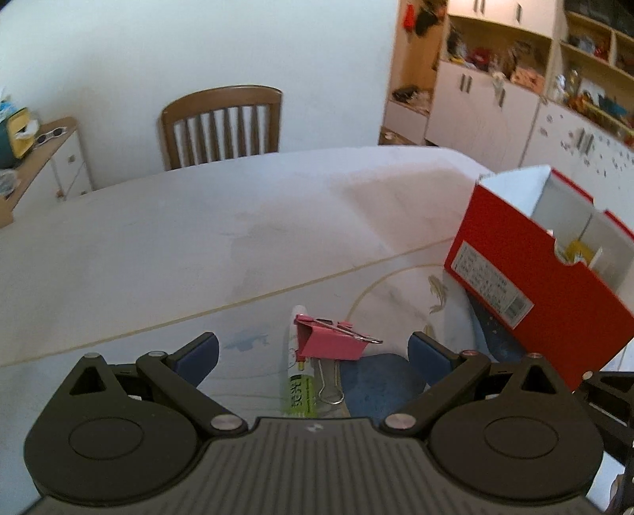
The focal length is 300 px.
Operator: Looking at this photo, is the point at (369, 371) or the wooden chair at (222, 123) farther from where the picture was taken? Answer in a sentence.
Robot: Comparing the wooden chair at (222, 123) and the point at (369, 371), the more distant object is the wooden chair at (222, 123).
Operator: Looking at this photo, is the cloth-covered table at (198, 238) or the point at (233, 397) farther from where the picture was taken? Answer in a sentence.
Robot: Comparing the point at (233, 397) and the cloth-covered table at (198, 238), the more distant object is the cloth-covered table at (198, 238).
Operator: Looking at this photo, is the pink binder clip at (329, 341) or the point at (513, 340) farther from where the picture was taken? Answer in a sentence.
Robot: Comparing the point at (513, 340) and the pink binder clip at (329, 341), the more distant object is the point at (513, 340).
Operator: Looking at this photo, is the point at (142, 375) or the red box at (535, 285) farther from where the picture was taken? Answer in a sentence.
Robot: Comparing the red box at (535, 285) and the point at (142, 375), the more distant object is the red box at (535, 285).
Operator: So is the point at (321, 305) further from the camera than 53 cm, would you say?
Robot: No
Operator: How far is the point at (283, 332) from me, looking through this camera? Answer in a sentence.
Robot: The z-distance from the camera to the point at (283, 332) is 237 mm.
